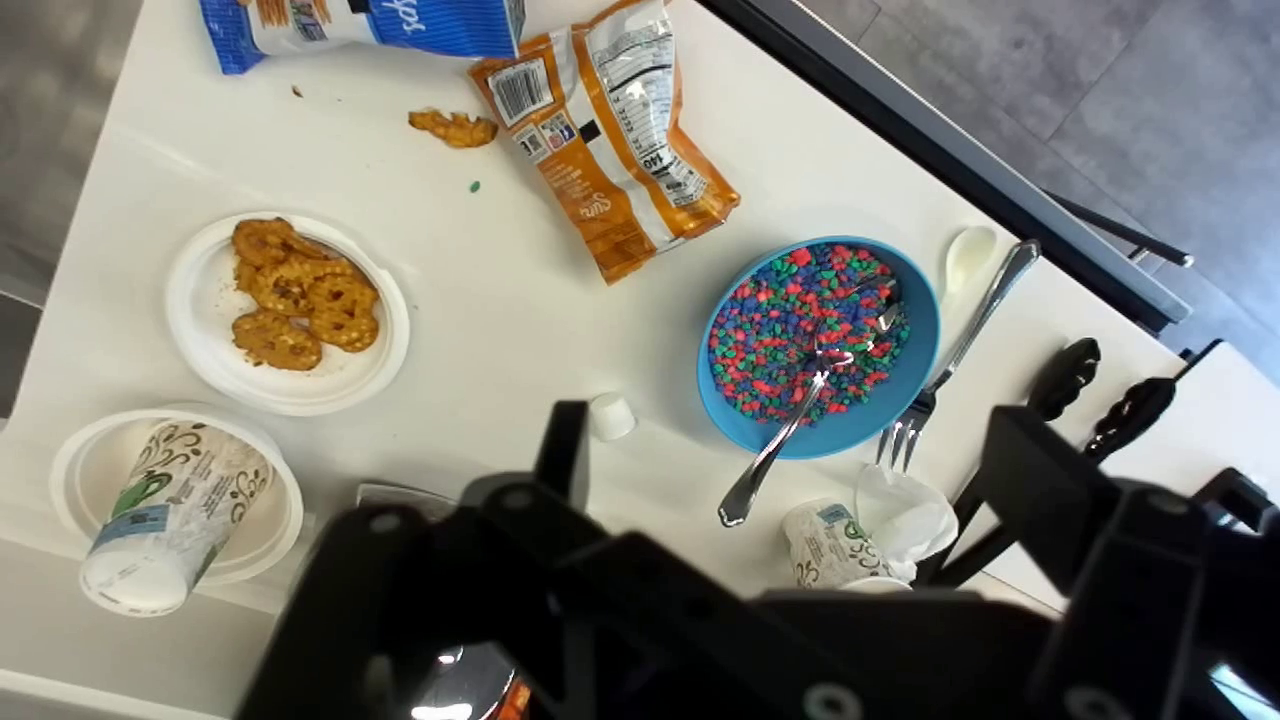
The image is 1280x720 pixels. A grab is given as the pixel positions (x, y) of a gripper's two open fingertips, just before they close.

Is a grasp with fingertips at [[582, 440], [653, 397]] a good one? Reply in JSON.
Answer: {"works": true}

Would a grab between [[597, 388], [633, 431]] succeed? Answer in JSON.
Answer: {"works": true}

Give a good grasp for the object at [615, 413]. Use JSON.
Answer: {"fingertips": [[585, 417], [645, 406]]}

